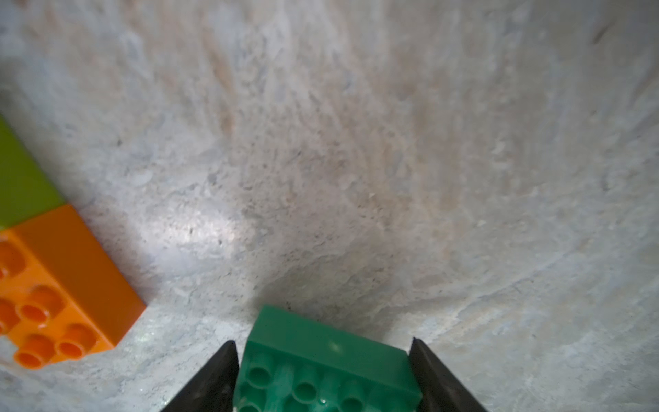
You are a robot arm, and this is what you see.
Were the wrist camera rolled upside down about its lens axis, would the studs-up green brick seen at (310, 368) show up to the left or right of the orange brick seen at (72, 306)?
Left
Suppose something hits the studs-up green brick seen at (310, 368) on the side opposite the orange brick seen at (72, 306). Does the studs-up green brick seen at (310, 368) move left or right in the image?
Left
In a NumPy image array indexed as img[row, col] with row 0 at the top, is the row index of the orange brick seen at (72, 306) smaller than that of the studs-up green brick seen at (310, 368)?
Yes
If you cropped rows off the top of the photo one at a time, which of the orange brick seen at (72, 306) or the studs-up green brick seen at (310, 368) would disappear first?
The orange brick
